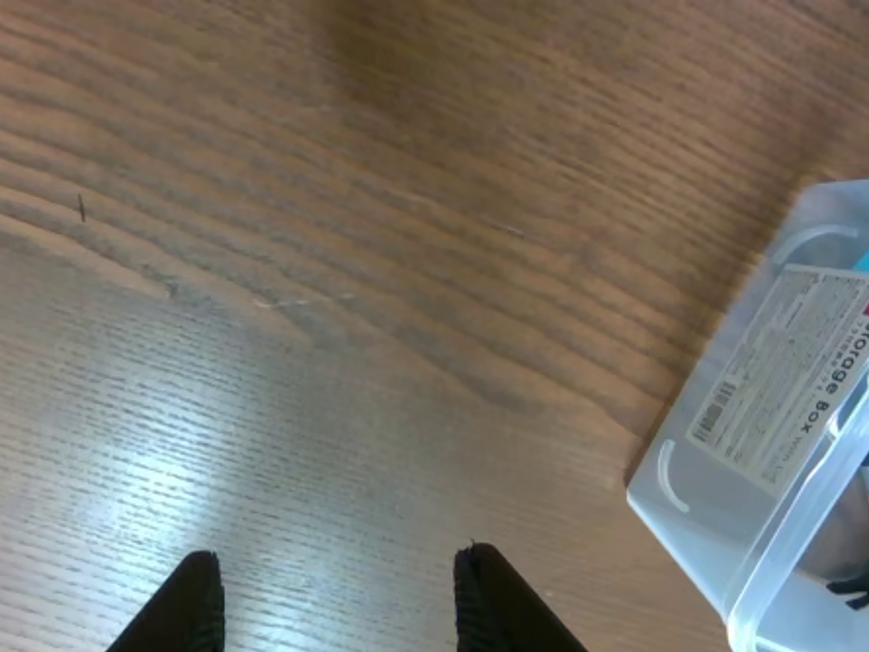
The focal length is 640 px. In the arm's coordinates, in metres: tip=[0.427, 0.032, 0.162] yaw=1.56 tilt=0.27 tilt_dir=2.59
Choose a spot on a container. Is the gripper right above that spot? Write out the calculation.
Container: pixel (746, 496)
Where the gripper would land: (309, 341)
Offset right in the picture ≈ 0.148 m
Offset up in the picture ≈ -0.042 m
Picture right, in the arm's axes = (cos(yaw), sin(yaw)) = (cos(1.56), sin(1.56)) = (0.011, 1.000)
Picture up, in the arm's axes = (-sin(yaw), cos(yaw)) = (-1.000, 0.011)
Move = offset right × picture right + offset up × picture up = 0.148 × (0.011, 1.000) + (-0.042) × (-1.000, 0.011) = (0.044, 0.148) m
Target = tip + move = (0.427, 0.032) + (0.044, 0.148) = (0.471, 0.180) m
Length of the move = √(0.044² + 0.148²) = 0.154 m
Lined up (within 0.02 m)? 0.154 ≥ 0.02, so no
